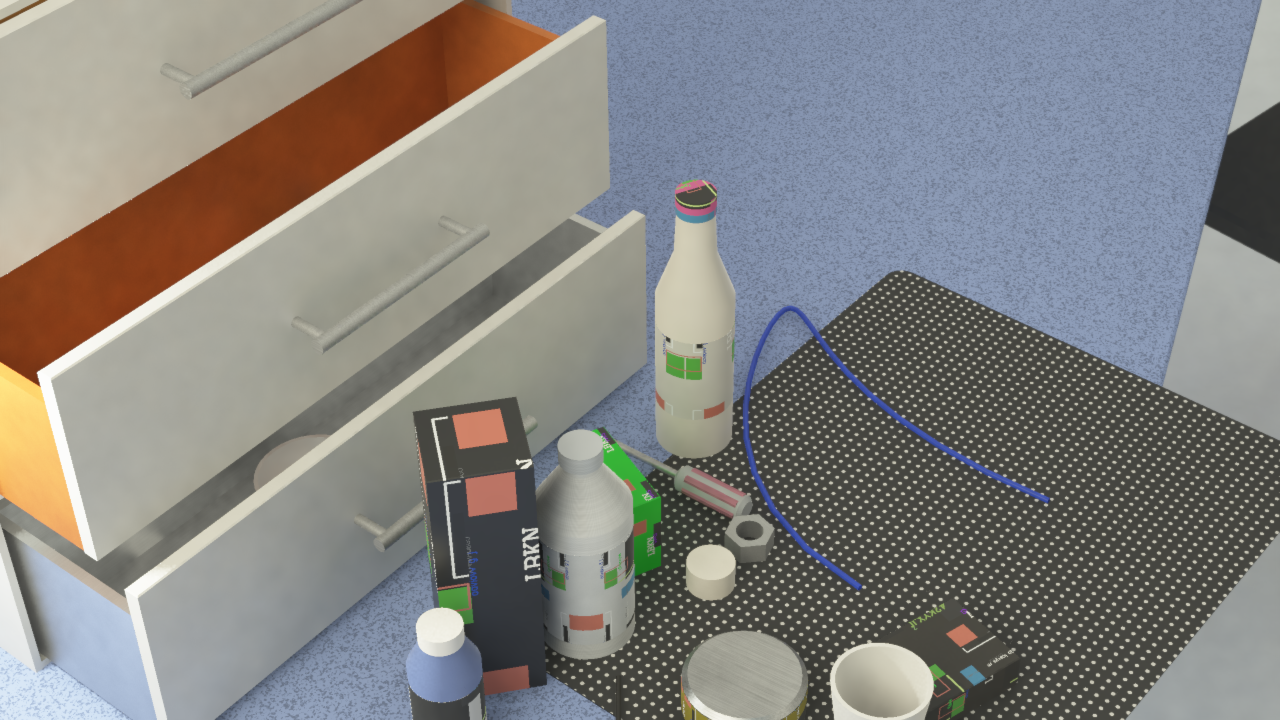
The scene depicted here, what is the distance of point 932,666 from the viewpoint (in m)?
1.37

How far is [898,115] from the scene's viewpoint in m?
1.94

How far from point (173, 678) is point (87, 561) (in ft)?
0.56

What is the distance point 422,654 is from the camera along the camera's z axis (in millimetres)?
1291

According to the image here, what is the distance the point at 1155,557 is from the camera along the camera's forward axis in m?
1.48

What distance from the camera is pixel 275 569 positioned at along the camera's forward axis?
4.443 feet

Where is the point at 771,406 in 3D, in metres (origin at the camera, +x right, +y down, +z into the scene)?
(0.105, 0.037, 1.616)

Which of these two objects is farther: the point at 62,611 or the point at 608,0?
the point at 608,0

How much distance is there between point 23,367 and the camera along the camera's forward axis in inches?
53.72

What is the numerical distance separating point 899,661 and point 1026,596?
180mm

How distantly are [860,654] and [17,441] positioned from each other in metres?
0.55

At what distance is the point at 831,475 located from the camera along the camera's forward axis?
1554mm

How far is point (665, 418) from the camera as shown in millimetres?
1557

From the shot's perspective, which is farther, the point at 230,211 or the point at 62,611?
the point at 230,211

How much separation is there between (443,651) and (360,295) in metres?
0.25

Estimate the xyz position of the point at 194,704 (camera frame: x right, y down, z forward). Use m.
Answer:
(-0.295, 0.228, 1.342)

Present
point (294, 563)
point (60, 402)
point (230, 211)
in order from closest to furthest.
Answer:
point (60, 402) → point (294, 563) → point (230, 211)

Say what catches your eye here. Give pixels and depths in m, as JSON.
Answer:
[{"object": "screwdriver", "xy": [700, 486], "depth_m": 1.517}, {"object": "bottle", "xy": [445, 670], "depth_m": 1.289}]
